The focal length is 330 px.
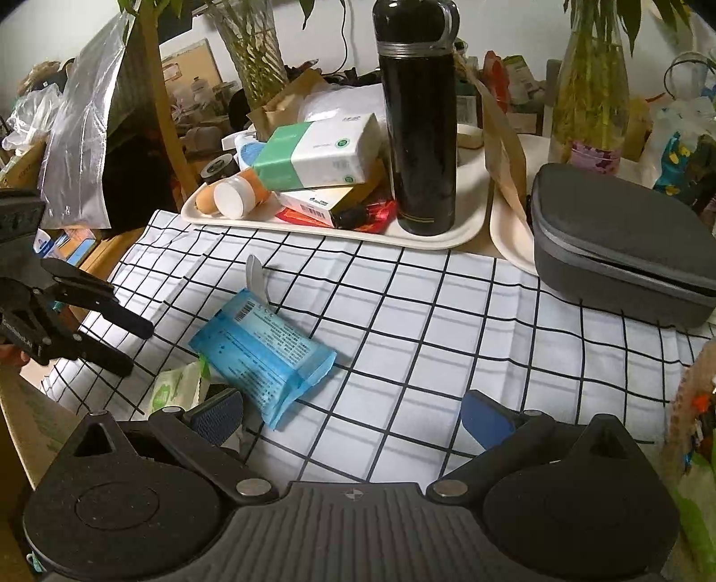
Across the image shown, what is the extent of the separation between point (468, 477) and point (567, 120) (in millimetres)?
440

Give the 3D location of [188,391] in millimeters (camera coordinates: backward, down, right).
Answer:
(-223, 59, -122)

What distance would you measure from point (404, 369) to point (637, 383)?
209mm

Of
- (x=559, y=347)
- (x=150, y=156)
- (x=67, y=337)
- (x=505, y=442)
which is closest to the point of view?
(x=505, y=442)

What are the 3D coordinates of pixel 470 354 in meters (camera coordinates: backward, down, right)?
(-0.260, 0.035, 0.095)

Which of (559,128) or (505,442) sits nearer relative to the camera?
(505,442)

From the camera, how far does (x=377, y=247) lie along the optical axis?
35.2 cm

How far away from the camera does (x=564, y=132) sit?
0.321 metres

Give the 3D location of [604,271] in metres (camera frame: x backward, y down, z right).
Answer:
(-0.205, -0.031, 0.193)

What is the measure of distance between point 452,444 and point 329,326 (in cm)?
14.9

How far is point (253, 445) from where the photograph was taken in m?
0.248

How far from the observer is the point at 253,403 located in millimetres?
266

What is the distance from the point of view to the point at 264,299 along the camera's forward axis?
33.1 cm

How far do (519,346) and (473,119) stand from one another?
1.722ft

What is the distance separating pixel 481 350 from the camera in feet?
0.853

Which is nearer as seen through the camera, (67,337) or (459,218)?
(67,337)

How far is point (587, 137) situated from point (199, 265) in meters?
0.517

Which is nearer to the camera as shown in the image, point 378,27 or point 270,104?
point 378,27

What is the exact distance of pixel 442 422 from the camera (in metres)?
0.232

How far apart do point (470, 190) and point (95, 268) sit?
26.96 inches

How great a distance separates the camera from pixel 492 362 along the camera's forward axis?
25.1cm

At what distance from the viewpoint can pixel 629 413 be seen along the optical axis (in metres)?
0.193

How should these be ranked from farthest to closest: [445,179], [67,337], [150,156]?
[150,156], [445,179], [67,337]
